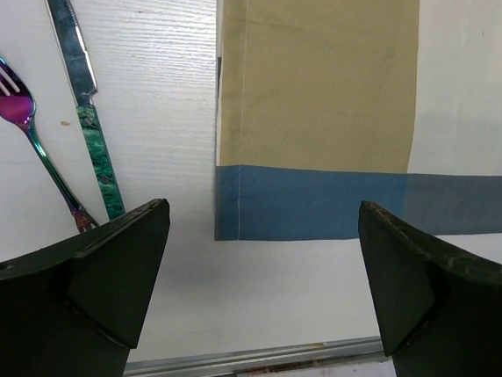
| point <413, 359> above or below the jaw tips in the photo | below |
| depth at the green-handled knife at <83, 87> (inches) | 10.1 |
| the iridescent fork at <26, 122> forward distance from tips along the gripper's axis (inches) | 4.0 |
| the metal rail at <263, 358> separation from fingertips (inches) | 9.7 |
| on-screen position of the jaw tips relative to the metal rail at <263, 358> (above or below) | above |
